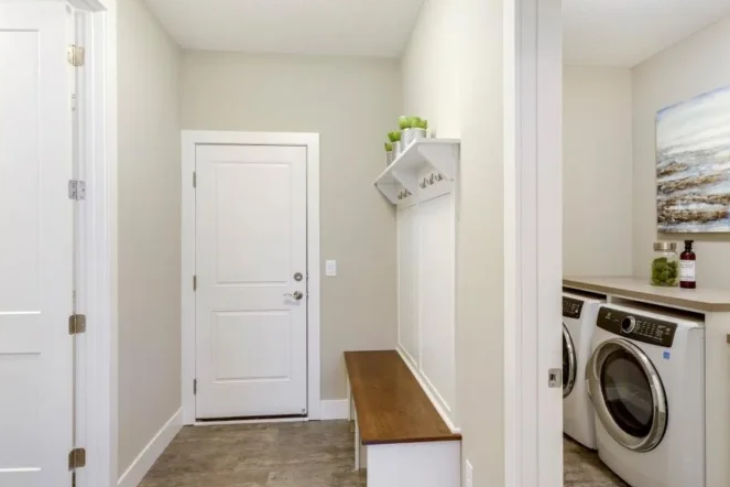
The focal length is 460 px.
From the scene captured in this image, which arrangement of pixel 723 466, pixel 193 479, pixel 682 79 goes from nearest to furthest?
pixel 723 466 → pixel 193 479 → pixel 682 79

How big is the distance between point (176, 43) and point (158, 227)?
1309 millimetres

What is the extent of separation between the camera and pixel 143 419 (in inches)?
99.6

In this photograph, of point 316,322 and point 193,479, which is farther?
point 316,322

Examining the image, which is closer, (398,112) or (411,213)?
(411,213)

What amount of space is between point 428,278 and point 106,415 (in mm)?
1631

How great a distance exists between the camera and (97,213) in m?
2.07

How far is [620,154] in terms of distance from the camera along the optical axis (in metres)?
3.40

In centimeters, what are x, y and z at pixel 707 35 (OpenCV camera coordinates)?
(209, -127, 278)

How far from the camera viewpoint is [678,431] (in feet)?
6.35

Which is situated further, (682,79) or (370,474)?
(682,79)

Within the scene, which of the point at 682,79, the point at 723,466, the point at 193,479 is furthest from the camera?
the point at 682,79

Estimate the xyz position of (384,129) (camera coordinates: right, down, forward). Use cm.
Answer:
(15, -83, 337)

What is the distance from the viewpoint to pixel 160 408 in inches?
110

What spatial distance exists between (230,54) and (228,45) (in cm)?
9

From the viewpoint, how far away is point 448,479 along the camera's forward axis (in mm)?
1928

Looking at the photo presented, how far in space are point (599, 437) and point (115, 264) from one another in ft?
8.75

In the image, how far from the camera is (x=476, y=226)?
66.5 inches

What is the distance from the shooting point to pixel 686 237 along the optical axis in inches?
118

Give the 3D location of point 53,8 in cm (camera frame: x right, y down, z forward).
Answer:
(-133, -101, 199)

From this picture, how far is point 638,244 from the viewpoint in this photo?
3.34 metres

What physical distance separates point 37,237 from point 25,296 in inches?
10.3

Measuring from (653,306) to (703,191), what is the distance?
1076 millimetres
